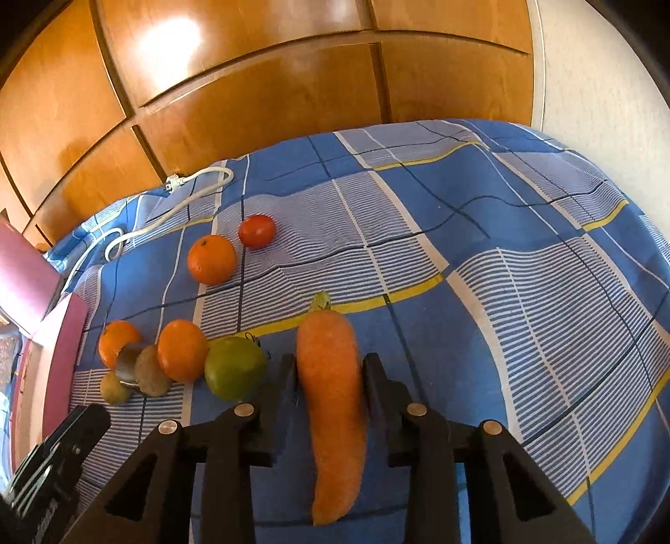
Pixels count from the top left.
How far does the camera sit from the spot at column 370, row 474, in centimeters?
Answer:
Estimated at 8.8 cm.
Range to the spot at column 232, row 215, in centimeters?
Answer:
That's 23.7 cm.
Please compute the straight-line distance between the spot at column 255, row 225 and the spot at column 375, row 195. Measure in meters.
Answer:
I'd say 0.107 m.
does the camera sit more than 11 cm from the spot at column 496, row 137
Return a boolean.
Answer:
true
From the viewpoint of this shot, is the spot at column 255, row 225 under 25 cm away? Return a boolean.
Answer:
true
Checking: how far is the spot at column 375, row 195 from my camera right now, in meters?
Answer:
Maybe 0.215 m.
